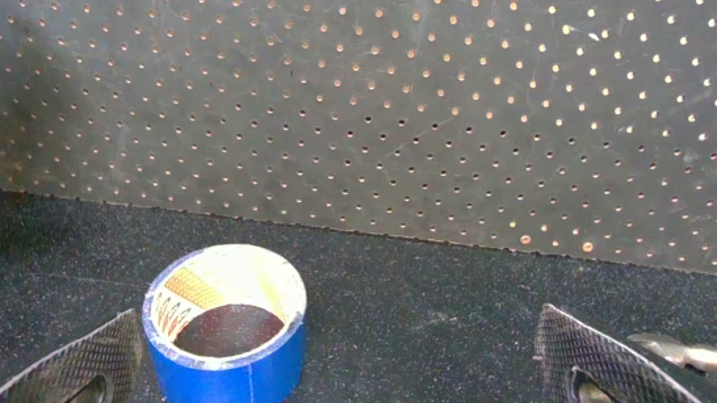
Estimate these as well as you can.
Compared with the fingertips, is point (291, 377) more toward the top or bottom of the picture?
bottom
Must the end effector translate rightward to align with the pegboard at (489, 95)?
yes
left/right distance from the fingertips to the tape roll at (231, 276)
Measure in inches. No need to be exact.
left 3in
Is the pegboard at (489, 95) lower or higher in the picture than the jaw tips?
higher
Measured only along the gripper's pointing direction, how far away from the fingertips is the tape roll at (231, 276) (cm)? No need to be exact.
15cm
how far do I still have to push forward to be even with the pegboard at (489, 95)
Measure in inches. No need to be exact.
9in
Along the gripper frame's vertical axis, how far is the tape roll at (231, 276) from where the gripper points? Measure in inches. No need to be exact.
down 5in
